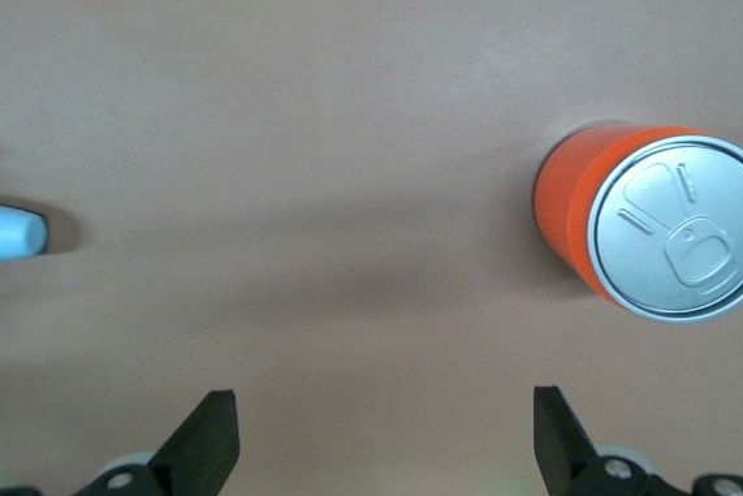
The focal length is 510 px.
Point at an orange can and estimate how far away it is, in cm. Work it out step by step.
Position in the image: (664, 215)
Edge pixels: (616, 302), (698, 129)
Size in the image = √((698 − 616)² + (302 − 129)²) = 191 px
True size ≈ 16.1 cm
Distance from the camera = focal length × true size / size in the image = 510 × 16.1 / 191 = 43.0 cm
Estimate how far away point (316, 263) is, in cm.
66.0
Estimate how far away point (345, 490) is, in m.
0.719
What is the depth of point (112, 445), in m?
0.724
